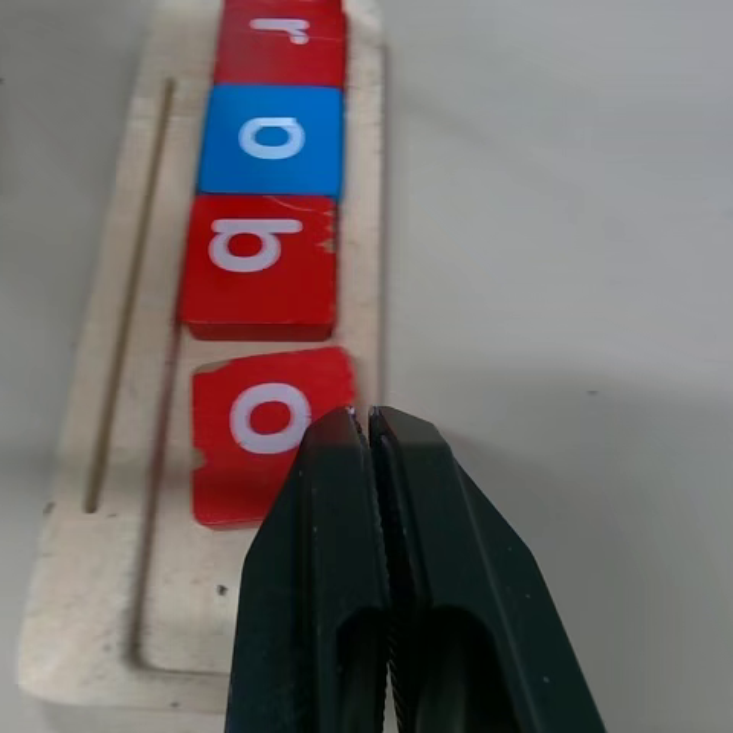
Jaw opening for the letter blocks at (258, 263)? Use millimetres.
30 millimetres
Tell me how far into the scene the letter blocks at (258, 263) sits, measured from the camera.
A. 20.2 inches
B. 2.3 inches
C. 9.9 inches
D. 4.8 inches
D.
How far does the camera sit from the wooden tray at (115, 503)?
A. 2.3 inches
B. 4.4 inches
B.
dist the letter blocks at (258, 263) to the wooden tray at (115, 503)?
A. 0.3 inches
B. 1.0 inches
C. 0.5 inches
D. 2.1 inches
D.
